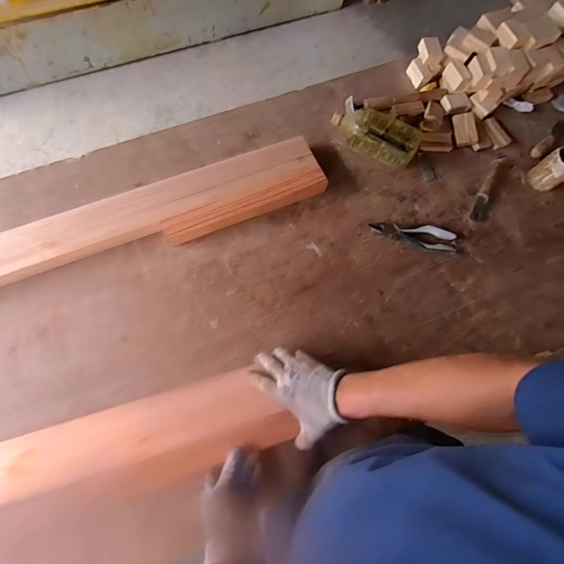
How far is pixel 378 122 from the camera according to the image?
2.825 feet

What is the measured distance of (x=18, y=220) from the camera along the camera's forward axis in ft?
2.357

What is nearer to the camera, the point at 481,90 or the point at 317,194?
the point at 317,194

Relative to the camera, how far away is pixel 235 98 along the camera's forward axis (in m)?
1.815

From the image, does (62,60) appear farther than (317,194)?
Yes

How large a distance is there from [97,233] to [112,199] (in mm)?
76

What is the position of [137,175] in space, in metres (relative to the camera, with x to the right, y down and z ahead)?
(-0.335, -0.247, 0.774)

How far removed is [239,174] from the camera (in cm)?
72.8

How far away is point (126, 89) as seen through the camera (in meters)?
1.698

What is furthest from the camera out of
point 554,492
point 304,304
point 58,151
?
point 58,151

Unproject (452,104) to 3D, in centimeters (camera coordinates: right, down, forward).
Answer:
(45.4, -48.1, 95.0)

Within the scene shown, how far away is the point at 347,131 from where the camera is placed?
0.818 meters

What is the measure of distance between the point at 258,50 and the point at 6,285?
1844 millimetres

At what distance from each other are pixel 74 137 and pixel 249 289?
143.0 cm

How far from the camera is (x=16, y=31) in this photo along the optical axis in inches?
53.72

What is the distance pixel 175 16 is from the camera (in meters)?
1.629

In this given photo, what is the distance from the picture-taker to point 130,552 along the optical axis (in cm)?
57.7

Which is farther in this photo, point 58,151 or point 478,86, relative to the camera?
point 58,151

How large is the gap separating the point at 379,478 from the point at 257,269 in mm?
501

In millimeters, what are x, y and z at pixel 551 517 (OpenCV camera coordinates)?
(148, 130, 213)

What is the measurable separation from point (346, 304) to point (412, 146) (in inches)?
15.83

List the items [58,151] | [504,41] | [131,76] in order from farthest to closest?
[131,76] → [58,151] → [504,41]

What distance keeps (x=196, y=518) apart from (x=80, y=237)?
22.01 inches
